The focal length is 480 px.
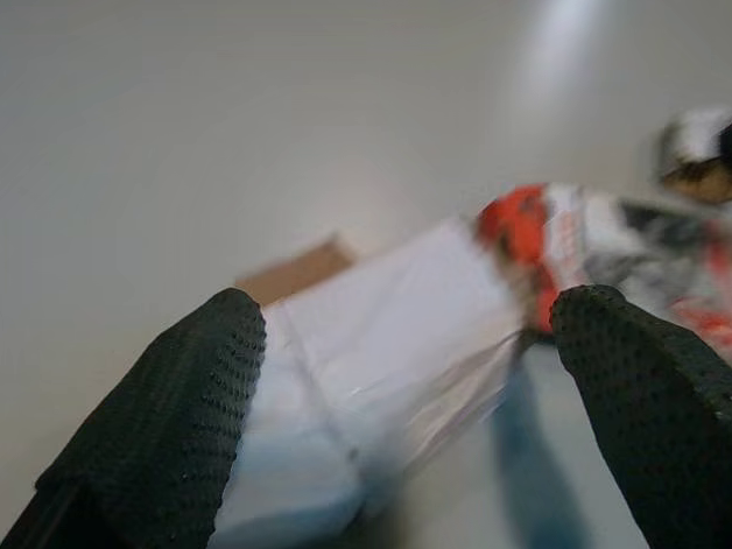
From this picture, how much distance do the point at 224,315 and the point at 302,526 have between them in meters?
0.05

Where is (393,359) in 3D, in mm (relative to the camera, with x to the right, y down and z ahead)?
(7, 21, 113)

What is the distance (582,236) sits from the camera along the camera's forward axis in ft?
0.56

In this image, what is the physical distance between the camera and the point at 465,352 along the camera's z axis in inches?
4.74

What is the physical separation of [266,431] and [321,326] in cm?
3.0

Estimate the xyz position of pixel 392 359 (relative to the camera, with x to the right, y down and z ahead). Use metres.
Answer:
(0.006, 0.021, 0.113)

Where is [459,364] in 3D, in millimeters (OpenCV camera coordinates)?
(24, 23, 119)

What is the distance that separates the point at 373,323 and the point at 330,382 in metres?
0.02

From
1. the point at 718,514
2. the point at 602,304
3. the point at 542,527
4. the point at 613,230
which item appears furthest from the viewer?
the point at 613,230

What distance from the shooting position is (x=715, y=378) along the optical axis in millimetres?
64

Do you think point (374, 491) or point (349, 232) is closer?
point (374, 491)

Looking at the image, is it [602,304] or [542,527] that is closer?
[602,304]

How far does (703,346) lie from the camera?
71 millimetres

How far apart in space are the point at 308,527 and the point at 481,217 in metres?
0.13

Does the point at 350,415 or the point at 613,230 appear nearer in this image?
the point at 350,415

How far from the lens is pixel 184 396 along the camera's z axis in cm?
6.5

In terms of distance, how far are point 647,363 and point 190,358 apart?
0.232ft

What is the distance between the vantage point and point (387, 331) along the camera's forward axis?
11.9 cm

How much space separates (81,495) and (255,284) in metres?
0.11

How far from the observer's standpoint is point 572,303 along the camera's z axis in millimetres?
96

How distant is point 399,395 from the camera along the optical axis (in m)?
0.11

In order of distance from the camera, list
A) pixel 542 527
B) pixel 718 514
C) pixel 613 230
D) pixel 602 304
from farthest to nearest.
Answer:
pixel 613 230, pixel 542 527, pixel 602 304, pixel 718 514

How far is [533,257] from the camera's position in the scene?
160 mm
